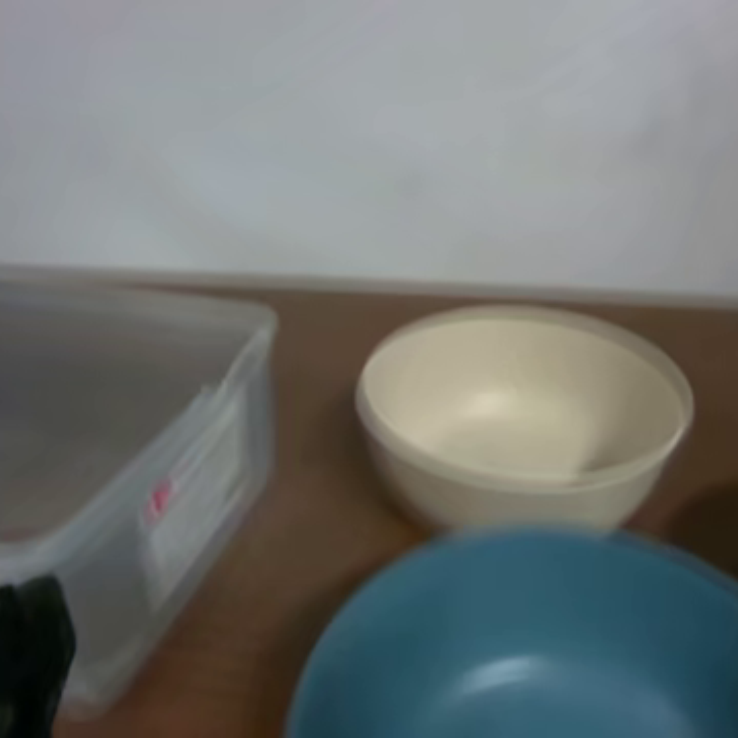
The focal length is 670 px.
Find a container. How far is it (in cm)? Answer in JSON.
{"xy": [527, 406], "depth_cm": 43.3}
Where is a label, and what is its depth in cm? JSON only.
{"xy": [195, 495], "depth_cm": 28.4}
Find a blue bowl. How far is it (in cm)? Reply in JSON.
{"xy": [542, 634], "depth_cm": 26.3}
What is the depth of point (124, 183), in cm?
63.1
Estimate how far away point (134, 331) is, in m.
0.367
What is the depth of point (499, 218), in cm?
59.9
